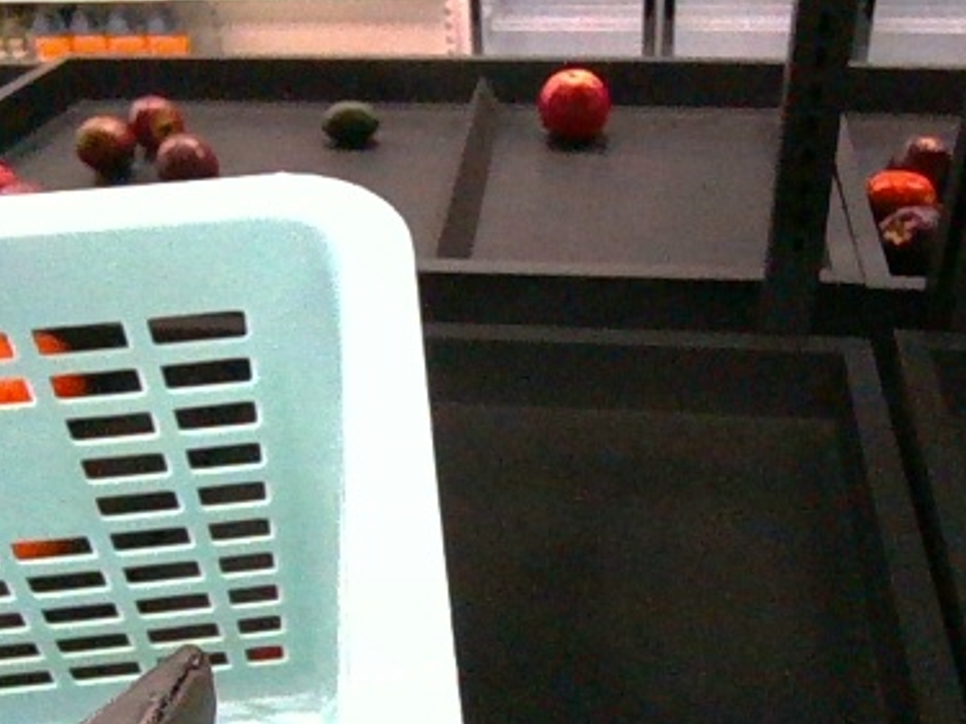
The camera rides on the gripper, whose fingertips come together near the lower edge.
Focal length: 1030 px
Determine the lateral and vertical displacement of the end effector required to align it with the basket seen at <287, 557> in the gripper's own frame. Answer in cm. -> 9.2cm to the left, 12.1cm down
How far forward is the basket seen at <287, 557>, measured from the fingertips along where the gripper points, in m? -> 0.191m
